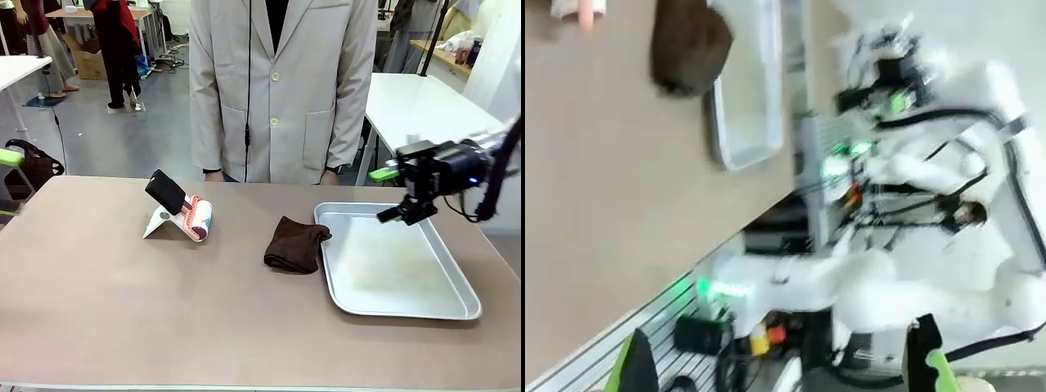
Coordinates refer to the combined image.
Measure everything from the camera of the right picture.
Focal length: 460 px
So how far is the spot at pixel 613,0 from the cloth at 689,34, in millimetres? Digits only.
128
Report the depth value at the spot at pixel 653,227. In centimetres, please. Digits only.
56.2
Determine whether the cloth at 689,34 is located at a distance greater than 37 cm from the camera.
yes
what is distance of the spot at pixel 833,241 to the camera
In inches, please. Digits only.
93.2
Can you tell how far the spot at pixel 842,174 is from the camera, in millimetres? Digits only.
2198
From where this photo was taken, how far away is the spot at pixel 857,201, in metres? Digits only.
2.536
